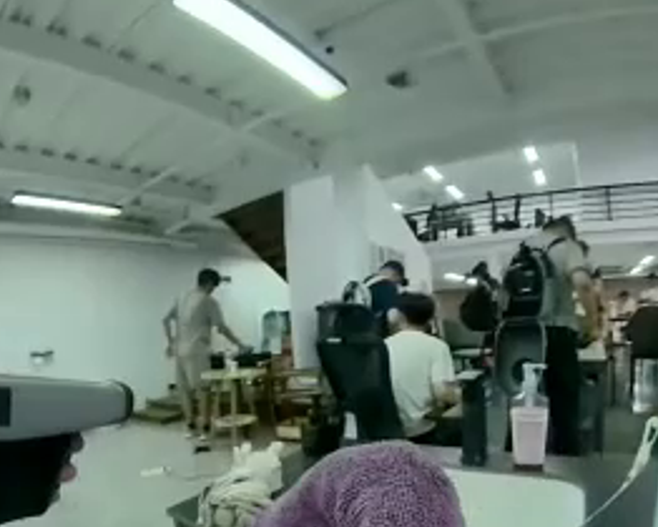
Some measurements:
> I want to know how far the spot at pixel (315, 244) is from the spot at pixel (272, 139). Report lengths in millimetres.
1150 mm
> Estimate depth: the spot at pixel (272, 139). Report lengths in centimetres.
350.3 cm
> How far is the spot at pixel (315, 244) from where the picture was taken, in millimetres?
4114 mm
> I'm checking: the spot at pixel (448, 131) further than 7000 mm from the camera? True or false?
False
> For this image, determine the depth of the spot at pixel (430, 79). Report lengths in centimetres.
283.9 cm
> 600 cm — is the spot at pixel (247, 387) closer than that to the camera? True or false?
True
